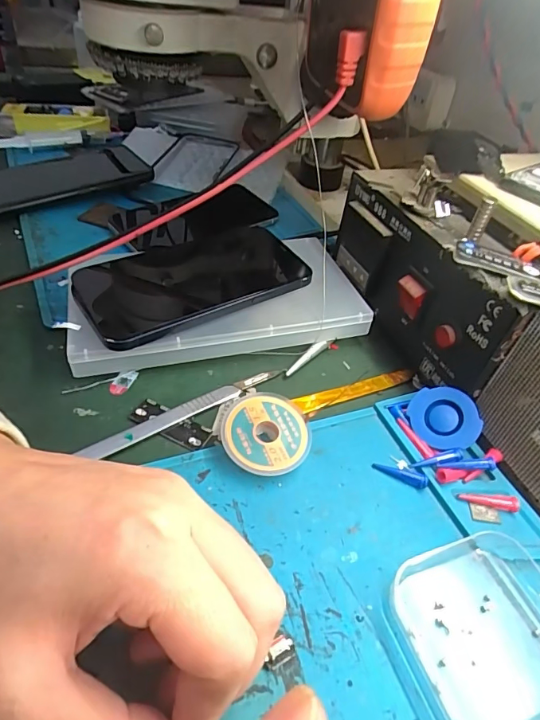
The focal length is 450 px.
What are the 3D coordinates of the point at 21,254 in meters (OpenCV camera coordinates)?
(-0.195, -0.083, 0.355)

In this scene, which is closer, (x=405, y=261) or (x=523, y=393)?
(x=523, y=393)

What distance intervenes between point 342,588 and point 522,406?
0.431 ft

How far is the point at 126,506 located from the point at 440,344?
18.9cm

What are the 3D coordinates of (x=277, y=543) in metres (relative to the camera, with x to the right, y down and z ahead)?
(0.003, 0.082, 0.203)

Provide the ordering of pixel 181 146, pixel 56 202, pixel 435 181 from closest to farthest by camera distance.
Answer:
1. pixel 435 181
2. pixel 56 202
3. pixel 181 146

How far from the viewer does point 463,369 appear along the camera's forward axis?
0.818 feet

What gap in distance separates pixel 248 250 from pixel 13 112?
307 mm

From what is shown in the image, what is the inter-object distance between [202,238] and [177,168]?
0.09 m

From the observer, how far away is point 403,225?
0.27 meters

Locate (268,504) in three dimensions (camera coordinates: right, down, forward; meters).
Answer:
(-0.001, 0.069, 0.216)

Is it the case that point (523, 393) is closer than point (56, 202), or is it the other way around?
point (523, 393)

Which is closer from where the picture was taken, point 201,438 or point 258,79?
point 201,438

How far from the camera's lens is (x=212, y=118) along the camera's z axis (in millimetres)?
546

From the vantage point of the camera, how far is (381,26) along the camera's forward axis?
214 millimetres

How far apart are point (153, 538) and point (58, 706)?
4.8 cm

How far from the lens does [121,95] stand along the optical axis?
51.5 centimetres

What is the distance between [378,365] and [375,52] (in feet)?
0.57

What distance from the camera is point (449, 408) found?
250mm

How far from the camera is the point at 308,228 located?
16.05 inches

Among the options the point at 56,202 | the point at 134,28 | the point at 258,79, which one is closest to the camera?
the point at 134,28

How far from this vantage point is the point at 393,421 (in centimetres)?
25.8

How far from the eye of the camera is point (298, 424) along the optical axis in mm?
236
